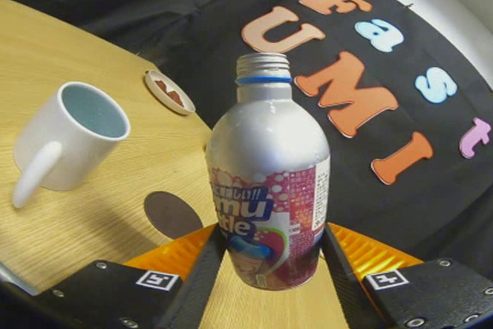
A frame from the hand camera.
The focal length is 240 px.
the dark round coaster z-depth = 315 mm.
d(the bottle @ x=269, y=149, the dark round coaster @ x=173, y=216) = 279 mm.
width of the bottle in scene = 59 mm.
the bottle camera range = 103 mm.
